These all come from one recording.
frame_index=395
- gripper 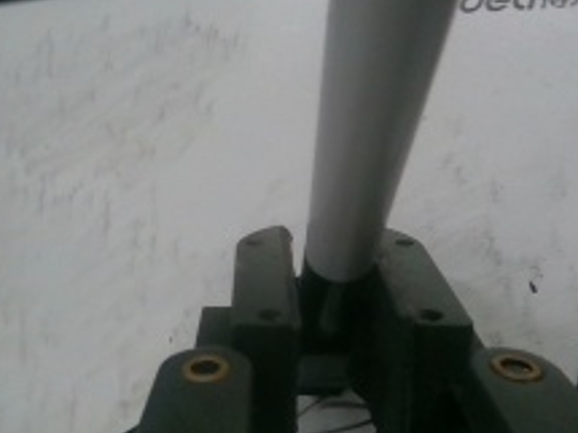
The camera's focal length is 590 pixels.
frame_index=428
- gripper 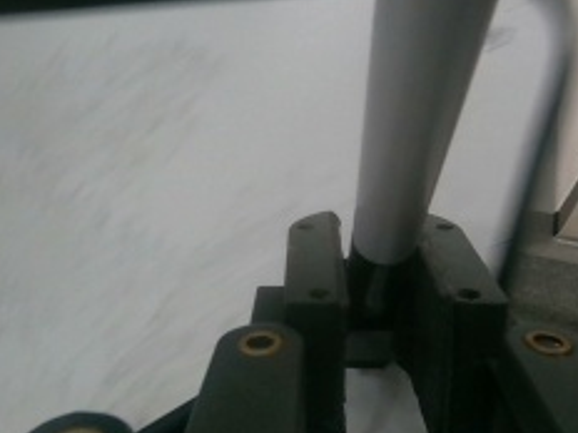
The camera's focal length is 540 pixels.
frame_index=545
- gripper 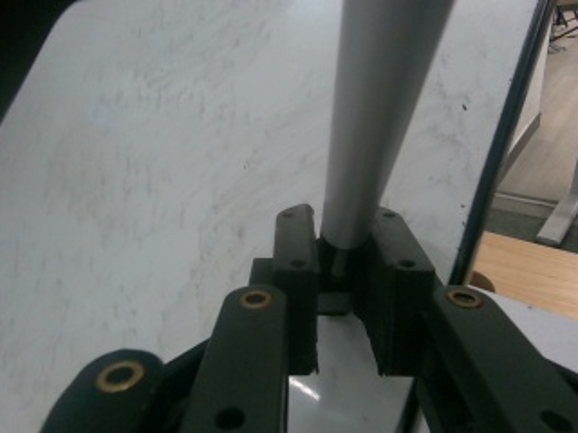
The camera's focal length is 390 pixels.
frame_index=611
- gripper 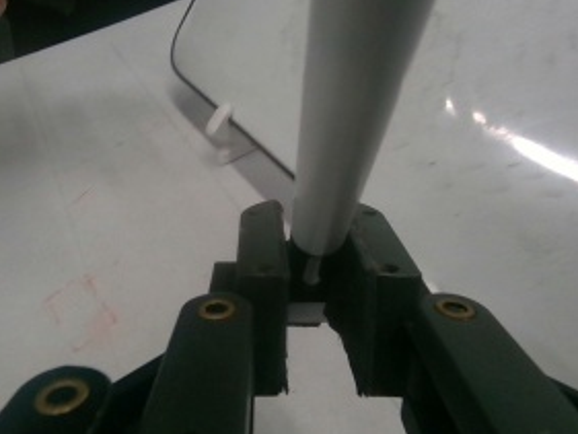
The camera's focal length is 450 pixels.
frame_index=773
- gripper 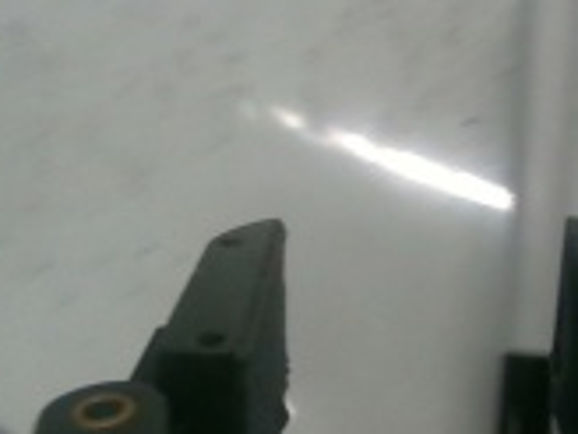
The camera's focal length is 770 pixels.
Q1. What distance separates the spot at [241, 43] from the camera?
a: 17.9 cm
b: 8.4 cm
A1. a: 17.9 cm

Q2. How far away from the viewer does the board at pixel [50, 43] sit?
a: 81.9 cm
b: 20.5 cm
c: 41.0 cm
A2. b: 20.5 cm

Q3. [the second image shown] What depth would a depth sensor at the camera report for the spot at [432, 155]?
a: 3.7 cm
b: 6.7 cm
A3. b: 6.7 cm

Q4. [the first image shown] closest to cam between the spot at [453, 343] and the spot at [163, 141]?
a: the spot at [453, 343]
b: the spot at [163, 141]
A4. a: the spot at [453, 343]

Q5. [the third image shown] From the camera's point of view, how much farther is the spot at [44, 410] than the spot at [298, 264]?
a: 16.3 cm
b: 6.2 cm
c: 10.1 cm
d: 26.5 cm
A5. c: 10.1 cm

